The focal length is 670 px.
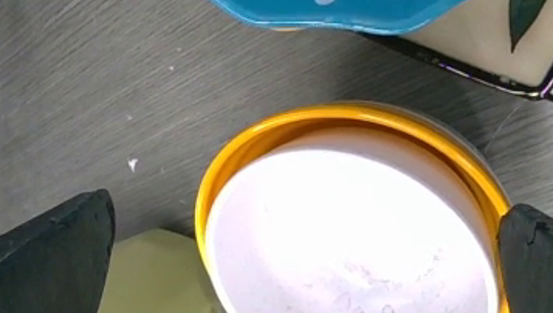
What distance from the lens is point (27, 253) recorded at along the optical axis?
0.363 feet

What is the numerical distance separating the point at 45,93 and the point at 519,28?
27.6cm

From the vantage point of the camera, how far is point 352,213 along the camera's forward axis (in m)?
0.23

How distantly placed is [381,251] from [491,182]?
0.04m

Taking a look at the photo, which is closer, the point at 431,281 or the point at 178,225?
the point at 431,281

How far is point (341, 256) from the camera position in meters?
0.24

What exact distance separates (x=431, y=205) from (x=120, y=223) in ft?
0.83

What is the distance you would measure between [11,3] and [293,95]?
177mm

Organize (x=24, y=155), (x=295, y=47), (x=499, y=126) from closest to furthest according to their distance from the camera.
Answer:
(x=499, y=126)
(x=295, y=47)
(x=24, y=155)

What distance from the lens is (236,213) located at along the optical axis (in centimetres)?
24.9

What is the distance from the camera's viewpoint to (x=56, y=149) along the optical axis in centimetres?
41.6

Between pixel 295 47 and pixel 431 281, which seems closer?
pixel 431 281

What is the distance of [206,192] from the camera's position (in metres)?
0.26

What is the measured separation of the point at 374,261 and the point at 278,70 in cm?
12.7

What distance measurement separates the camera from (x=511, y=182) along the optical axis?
0.30 meters

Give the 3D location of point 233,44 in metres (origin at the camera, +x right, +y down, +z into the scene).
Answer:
(-0.021, -0.056, 0.331)

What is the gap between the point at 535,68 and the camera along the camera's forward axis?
0.24m

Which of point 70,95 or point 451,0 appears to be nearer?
point 451,0

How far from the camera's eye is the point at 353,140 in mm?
220

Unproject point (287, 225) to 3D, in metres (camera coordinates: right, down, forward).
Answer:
(0.004, 0.025, 0.242)

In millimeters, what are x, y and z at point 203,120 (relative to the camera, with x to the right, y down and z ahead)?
(-38, -19, 358)

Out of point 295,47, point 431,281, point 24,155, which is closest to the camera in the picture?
point 431,281

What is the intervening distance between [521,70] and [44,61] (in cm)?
26.9
